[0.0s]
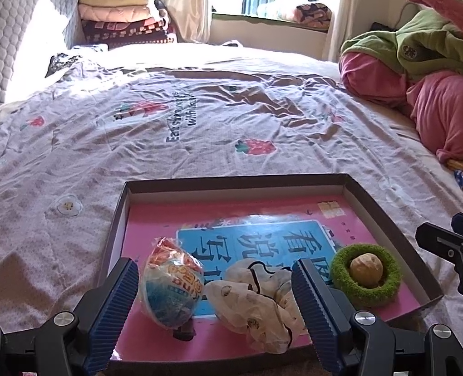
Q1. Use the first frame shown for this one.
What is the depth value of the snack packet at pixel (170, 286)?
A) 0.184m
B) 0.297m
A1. A) 0.184m

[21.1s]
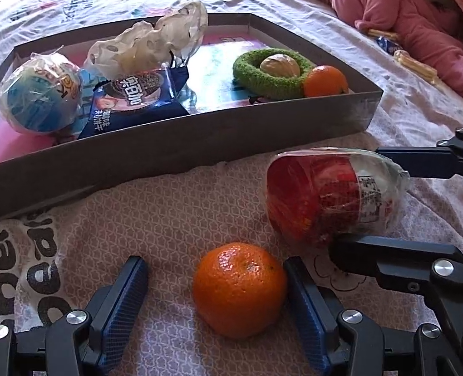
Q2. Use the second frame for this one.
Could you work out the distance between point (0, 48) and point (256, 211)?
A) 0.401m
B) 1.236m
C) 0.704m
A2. A) 0.401m

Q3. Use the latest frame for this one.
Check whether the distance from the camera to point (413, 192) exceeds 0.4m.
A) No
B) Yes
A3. A) No

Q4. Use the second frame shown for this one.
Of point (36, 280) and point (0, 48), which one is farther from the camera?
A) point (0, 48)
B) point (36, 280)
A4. A) point (0, 48)

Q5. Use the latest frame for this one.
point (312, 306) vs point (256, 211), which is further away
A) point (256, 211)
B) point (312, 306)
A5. A) point (256, 211)

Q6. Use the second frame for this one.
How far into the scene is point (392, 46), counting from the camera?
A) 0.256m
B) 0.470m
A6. B) 0.470m

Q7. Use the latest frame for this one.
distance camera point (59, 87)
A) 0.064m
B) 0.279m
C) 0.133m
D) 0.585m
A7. C) 0.133m

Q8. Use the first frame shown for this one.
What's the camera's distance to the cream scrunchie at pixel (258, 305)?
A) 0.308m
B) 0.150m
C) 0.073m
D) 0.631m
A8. B) 0.150m

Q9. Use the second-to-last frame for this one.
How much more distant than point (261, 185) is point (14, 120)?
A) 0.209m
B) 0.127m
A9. B) 0.127m

